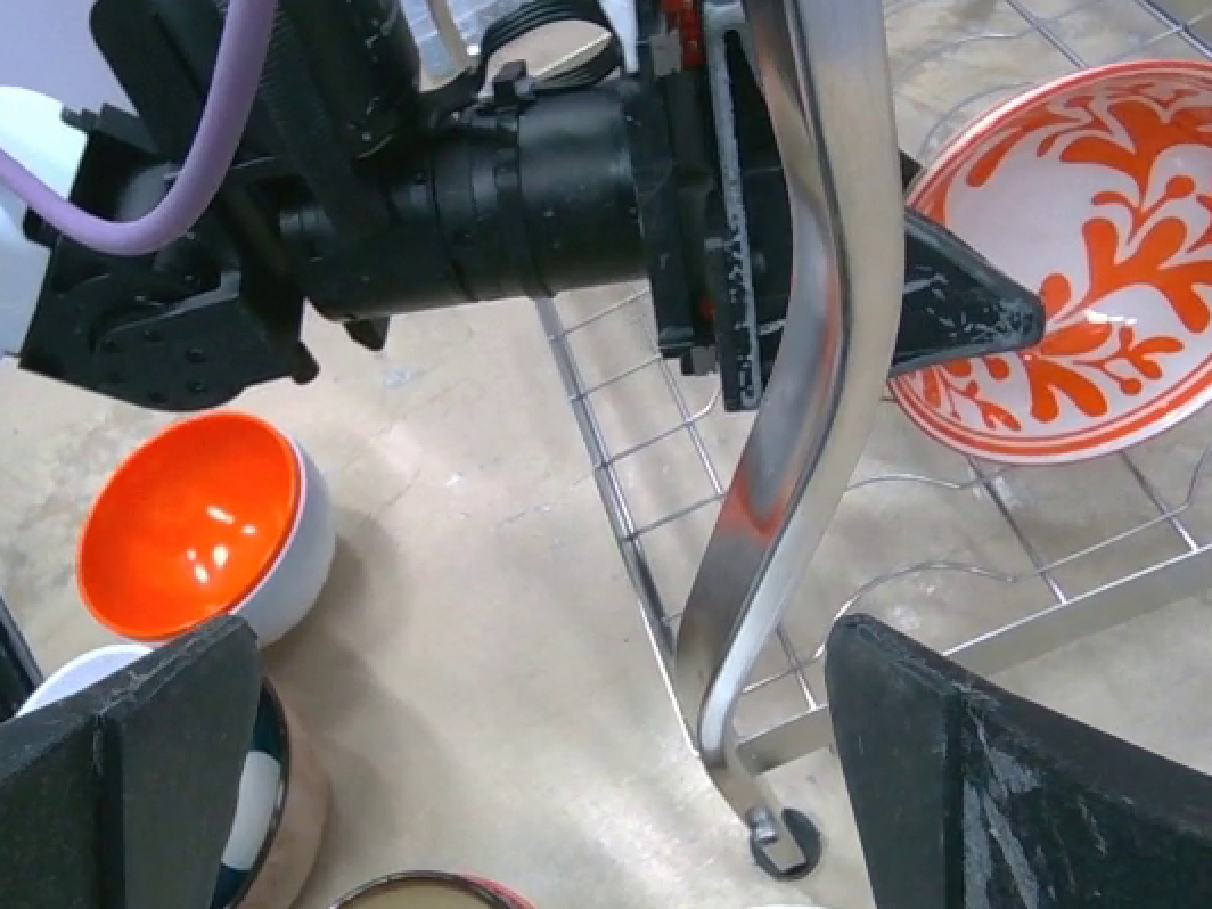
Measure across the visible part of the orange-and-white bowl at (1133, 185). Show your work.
Real size ≈ 10.4 cm
Edge pixels: (1092, 455), (1130, 63)
Apparent size = √((1130 - 1092)² + (455 - 63)²) = 394 px
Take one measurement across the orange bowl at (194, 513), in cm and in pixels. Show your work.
Real size ≈ 11.3 cm
Edge pixels: (107, 624), (272, 427)
Apparent size = √((272 - 107)² + (624 - 427)²) = 257 px
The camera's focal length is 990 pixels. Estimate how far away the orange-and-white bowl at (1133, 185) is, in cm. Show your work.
Depth = focal length · real size / apparent size = 990 · 10.4 / 394 = 26.1 cm
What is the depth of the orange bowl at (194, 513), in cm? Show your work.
Depth = focal length · real size / apparent size = 990 · 11.3 / 257 = 43.5 cm
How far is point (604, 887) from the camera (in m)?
0.36
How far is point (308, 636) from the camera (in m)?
0.47
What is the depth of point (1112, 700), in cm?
32.4
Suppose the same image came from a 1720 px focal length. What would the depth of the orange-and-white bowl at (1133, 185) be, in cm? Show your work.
Depth = focal length · real size / apparent size = 1720 · 10.4 / 394 = 45.4 cm
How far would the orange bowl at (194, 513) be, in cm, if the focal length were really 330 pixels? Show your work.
Depth = focal length · real size / apparent size = 330 · 11.3 / 257 = 14.5 cm
